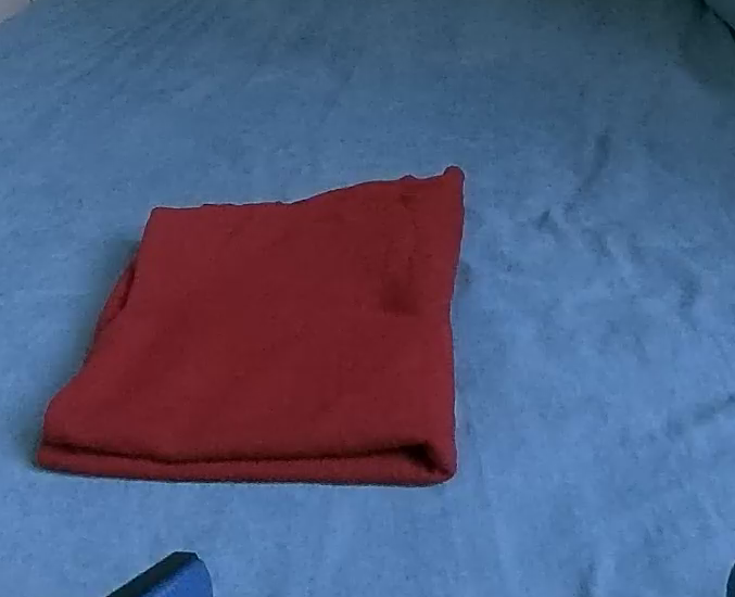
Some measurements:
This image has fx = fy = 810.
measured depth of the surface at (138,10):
127 centimeters
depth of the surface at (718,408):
41 centimeters
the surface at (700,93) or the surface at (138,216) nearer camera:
the surface at (138,216)
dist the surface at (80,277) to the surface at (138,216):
9 centimeters
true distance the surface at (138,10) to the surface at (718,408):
118 centimeters
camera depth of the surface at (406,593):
33 centimeters
